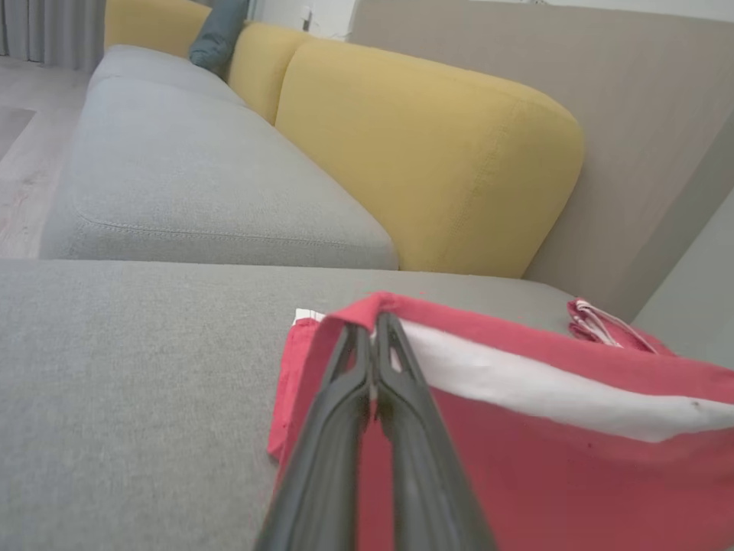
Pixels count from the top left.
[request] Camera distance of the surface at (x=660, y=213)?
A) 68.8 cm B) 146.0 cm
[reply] A)
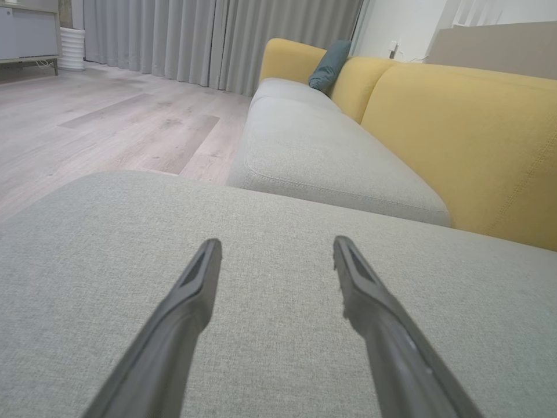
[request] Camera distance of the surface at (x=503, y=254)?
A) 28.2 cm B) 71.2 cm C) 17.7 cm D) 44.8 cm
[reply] D)
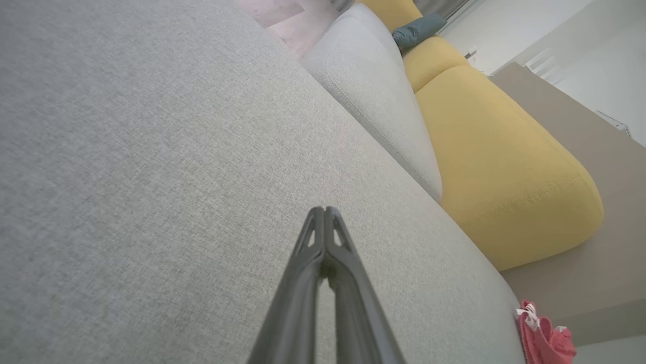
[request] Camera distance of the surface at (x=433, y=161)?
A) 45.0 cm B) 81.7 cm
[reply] B)
